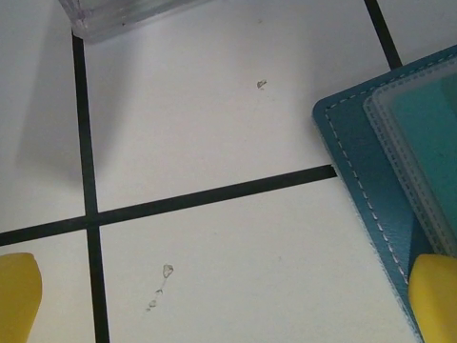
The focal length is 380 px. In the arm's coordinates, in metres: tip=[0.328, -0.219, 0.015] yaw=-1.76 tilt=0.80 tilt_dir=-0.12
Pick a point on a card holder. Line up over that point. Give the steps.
Card holder: at (364, 163)
Spot straight below the gripper: (226, 273)
Offset right in the image ≈ 0.038 m
Offset up in the image ≈ 0.029 m
Image right, in the arm's axes = (cos(yaw), sin(yaw)) = (cos(-1.76), sin(-1.76)) = (-0.188, -0.982)
Image up, in the arm's axes = (-sin(yaw), cos(yaw)) = (0.982, -0.188)
Move = offset right × image right + offset up × image up = 0.038 × (-0.188, -0.982) + 0.029 × (0.982, -0.188) = (0.021, -0.043) m
New position = tip + move = (0.328, -0.219) + (0.021, -0.043) = (0.349, -0.262) m
Length of the move = √(0.021² + (-0.043)²) = 0.048 m
Already lined up (within 0.02 m)? 0.048 ≥ 0.02, so no
